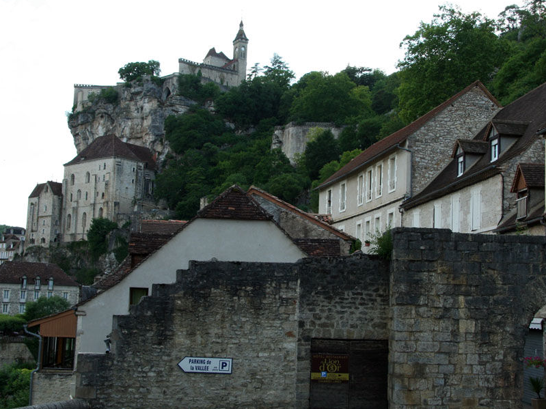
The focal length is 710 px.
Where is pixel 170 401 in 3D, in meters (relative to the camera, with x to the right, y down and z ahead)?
(-2.00, 3.85, 13.81)

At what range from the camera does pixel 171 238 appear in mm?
17979

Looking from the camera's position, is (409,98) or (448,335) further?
(409,98)

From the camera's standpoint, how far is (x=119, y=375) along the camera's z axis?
1368cm

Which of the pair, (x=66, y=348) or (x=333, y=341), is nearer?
(x=333, y=341)

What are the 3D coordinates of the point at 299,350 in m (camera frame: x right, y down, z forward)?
(0.53, 2.93, 14.11)

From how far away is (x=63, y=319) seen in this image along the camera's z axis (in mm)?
25436

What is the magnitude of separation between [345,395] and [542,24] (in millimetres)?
72700

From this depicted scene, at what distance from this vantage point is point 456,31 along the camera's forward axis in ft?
148

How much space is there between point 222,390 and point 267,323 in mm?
1577

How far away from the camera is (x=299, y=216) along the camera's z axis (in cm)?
2370

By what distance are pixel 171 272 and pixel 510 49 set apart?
40.8 m

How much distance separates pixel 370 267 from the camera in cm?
1407

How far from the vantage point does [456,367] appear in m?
13.0

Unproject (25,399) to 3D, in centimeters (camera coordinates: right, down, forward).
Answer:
(-1344, 1063, 3874)

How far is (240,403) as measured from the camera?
13997 millimetres

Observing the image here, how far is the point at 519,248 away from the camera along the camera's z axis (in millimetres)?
13150

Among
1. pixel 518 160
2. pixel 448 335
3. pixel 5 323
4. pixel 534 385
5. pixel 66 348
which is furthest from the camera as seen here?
pixel 5 323

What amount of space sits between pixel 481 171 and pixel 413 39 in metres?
24.7

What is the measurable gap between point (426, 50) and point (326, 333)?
34840mm

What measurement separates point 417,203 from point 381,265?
50.4 feet

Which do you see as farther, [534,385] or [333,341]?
[534,385]

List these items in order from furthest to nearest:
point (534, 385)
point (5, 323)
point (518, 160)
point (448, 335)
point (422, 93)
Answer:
point (5, 323)
point (422, 93)
point (518, 160)
point (534, 385)
point (448, 335)
